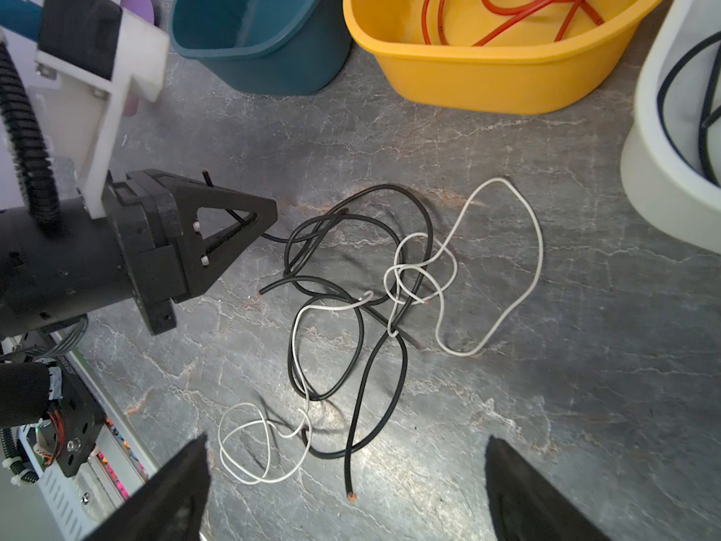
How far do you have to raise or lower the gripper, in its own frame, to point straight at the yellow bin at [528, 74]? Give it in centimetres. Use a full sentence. In gripper coordinates, the vertical correction needed to align with the yellow bin at [528, 74] is 9.9 cm up.
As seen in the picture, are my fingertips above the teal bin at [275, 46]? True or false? False.
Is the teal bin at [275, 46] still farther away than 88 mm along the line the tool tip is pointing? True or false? true
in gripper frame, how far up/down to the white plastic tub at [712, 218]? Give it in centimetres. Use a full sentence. The gripper's vertical error to the white plastic tub at [712, 218], expressed in its own frame, is 5.2 cm up.
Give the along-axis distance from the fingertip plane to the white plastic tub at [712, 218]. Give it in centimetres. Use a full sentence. Along the tool axis, the white plastic tub at [712, 218] sits beyond the tool tip by 5.1 cm.
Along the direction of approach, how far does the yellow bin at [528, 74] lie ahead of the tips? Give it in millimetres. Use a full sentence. Only counting the approach direction, the yellow bin at [528, 74] is forward of the fingertip plane by 120 mm.
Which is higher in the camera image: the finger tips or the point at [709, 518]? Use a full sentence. In the camera image, the finger tips appear higher than the point at [709, 518].
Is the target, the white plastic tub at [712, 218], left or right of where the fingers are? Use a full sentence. To center on the white plastic tub at [712, 218], the arm must translate right.
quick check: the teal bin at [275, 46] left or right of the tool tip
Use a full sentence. To line up with the teal bin at [275, 46], the gripper must shift left.
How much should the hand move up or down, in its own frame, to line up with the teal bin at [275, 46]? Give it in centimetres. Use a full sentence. The gripper's vertical error to the teal bin at [275, 46], expressed in its own frame, is 12.0 cm up.
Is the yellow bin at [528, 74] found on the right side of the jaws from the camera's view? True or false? true
